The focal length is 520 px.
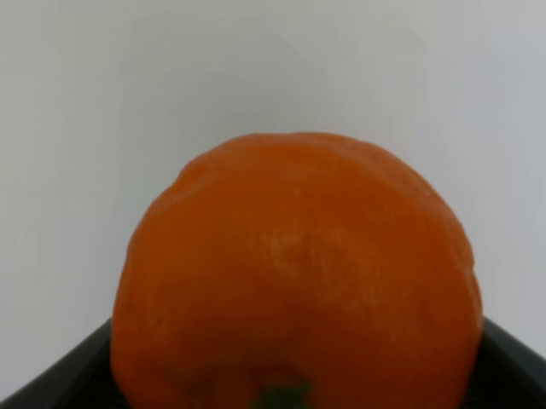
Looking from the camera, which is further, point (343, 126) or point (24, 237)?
point (24, 237)

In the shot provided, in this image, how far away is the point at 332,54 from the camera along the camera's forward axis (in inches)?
6.73

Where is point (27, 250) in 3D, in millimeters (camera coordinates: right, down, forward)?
(-95, 19, 205)

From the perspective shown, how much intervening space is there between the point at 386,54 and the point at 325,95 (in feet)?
0.076

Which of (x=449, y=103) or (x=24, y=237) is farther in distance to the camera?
(x=24, y=237)

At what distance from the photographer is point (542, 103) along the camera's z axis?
0.537 feet

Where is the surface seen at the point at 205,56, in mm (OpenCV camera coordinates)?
(-23, -49, 177)

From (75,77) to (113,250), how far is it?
0.065m

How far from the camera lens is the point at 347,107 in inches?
6.90

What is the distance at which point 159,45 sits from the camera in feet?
0.589

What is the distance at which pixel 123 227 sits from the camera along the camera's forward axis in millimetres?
199

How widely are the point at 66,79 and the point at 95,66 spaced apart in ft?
0.043

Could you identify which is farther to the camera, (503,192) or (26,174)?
(26,174)

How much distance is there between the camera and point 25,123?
0.198m

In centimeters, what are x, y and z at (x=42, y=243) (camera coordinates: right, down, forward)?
(-8.9, 1.7, 20.3)

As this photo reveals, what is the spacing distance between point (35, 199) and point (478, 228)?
0.164 meters

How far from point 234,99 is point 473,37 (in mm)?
79

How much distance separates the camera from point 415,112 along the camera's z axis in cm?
17.2

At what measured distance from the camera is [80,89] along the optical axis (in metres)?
0.190

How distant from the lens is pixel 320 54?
0.171 metres

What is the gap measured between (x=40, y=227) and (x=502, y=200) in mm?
169
